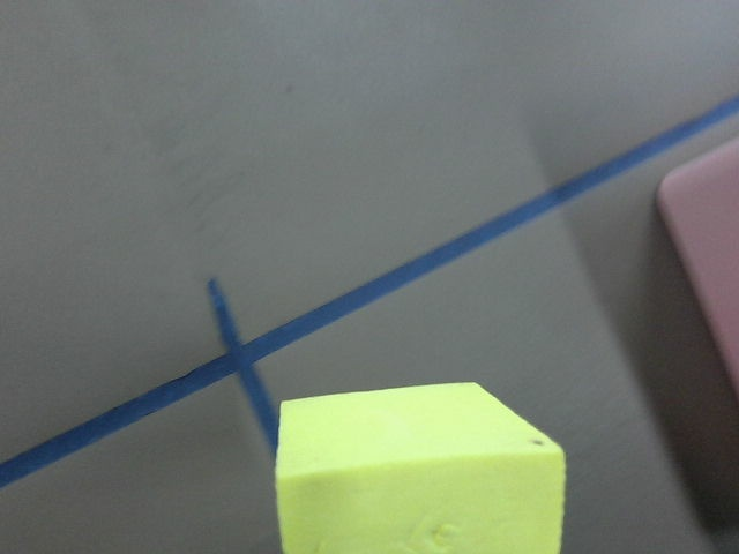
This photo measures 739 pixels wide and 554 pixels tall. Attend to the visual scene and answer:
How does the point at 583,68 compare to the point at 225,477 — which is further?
the point at 583,68

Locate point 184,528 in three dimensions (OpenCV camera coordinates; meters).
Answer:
(-0.082, 0.109, 0.236)

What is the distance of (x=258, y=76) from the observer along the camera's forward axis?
0.852 feet

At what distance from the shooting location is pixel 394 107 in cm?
27.4

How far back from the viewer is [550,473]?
114 millimetres

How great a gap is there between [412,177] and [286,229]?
0.069 m

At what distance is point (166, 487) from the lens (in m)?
0.235

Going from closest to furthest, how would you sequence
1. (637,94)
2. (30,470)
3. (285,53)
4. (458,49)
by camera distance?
(30,470)
(285,53)
(458,49)
(637,94)

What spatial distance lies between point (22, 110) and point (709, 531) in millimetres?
404

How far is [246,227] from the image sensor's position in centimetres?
25.3

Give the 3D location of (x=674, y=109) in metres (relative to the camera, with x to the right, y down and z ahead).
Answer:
(0.176, -0.099, 0.309)

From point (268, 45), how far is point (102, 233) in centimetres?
11.9

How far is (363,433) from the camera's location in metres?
0.125

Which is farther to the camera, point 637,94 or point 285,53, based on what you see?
point 637,94

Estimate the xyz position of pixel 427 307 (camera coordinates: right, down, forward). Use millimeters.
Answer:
(29, 14, 268)

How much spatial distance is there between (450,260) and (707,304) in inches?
6.03

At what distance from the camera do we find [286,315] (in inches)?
9.97

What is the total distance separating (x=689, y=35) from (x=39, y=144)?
0.354 m

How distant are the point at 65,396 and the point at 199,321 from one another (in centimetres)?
6.3

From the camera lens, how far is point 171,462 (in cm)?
23.7

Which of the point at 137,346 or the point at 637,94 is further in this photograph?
the point at 637,94

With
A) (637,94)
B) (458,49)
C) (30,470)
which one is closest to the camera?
(30,470)

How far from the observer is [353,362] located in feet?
0.847
